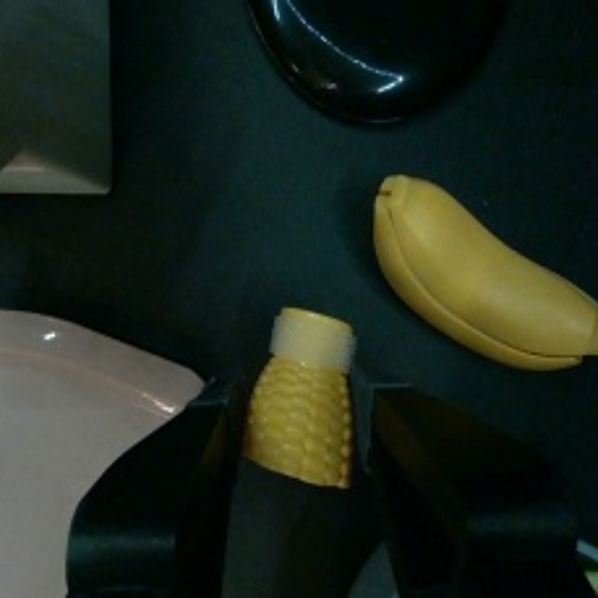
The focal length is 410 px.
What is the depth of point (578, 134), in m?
0.16
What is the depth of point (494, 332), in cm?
14.3
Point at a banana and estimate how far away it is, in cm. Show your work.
Location: (484, 267)
Edges: (374, 211), (581, 361)
Span in pixels = √((581 − 374)² + (361 − 211)²) = 256 px
Real span ≈ 8.2 cm
Distance = focal length × real span / span in pixels = 410 × 8.2 / 256 = 13.1 cm
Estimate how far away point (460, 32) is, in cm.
14.9
